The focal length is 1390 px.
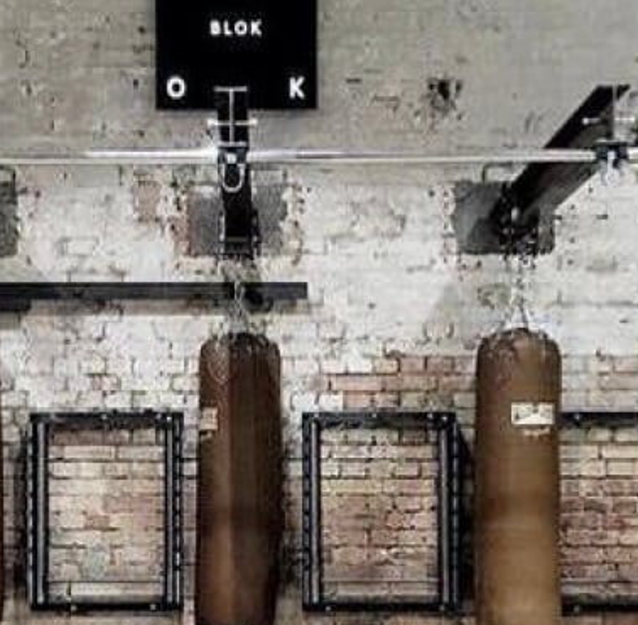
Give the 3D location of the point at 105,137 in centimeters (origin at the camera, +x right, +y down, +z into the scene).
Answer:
(-87, -71, 568)

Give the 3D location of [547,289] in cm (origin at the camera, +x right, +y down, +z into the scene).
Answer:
(92, -9, 572)

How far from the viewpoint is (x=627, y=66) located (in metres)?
5.80

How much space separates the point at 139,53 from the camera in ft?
18.7

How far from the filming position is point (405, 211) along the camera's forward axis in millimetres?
5719

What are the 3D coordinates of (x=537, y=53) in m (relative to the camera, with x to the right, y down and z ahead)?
(0.88, -1.05, 5.78)

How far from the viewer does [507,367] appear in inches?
204

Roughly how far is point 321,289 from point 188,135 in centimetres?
83

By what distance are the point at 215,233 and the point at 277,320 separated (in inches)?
17.0

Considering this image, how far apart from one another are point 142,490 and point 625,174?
7.64 ft

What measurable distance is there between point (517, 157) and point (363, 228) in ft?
5.41

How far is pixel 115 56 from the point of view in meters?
5.69

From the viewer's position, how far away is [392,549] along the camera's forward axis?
5557mm

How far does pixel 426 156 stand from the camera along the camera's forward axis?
439 cm

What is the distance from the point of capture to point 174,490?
5494 mm

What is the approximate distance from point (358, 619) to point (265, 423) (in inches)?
37.4

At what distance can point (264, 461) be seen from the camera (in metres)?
5.16

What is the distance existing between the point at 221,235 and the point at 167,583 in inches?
55.4
